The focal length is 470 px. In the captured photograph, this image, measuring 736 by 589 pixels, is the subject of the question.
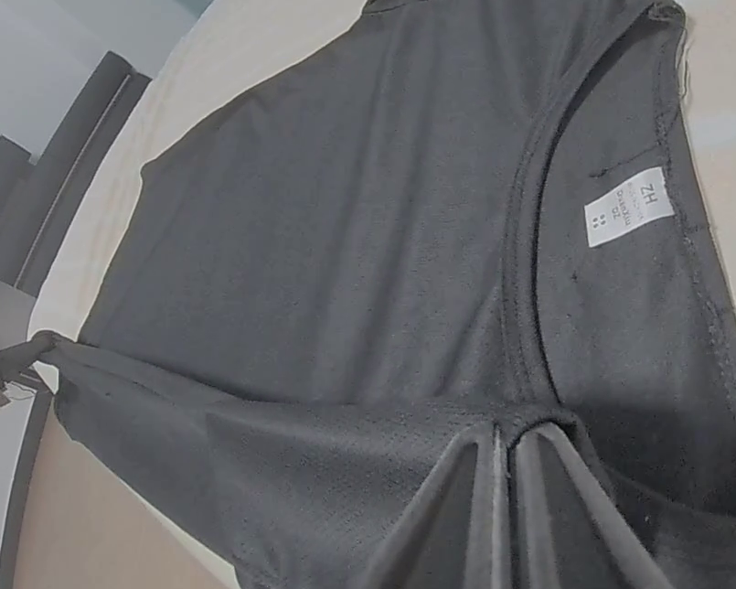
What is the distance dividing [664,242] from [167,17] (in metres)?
2.870

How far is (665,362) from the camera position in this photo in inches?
4.65

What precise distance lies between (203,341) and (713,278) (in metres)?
0.280

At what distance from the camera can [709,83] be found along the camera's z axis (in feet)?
0.424

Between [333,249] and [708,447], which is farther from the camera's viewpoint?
[333,249]

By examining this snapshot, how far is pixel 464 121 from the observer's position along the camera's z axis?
0.214 m

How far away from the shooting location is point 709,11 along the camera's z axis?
0.134 m

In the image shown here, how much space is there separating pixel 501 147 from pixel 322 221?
117mm

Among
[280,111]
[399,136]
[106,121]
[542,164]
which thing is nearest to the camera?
[542,164]

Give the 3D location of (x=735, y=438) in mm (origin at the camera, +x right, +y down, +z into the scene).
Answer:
(90, 43, 99)

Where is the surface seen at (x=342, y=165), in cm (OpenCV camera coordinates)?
(-1.7, -7.5, 27.9)

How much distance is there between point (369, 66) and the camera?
0.989 feet

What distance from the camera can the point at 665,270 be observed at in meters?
0.124

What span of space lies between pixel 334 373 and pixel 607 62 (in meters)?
0.178

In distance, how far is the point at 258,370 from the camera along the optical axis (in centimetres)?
25.1

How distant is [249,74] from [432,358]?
1.472 ft

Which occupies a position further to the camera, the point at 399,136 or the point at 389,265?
the point at 399,136

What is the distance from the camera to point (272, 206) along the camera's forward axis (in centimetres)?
32.2

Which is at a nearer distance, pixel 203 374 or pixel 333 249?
pixel 333 249

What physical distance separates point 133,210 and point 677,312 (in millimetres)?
643

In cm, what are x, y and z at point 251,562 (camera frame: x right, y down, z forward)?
(-5.3, 11.4, 20.0)

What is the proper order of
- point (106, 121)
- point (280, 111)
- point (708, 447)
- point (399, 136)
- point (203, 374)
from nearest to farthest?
point (708, 447), point (399, 136), point (203, 374), point (280, 111), point (106, 121)

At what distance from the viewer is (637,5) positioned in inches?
5.77
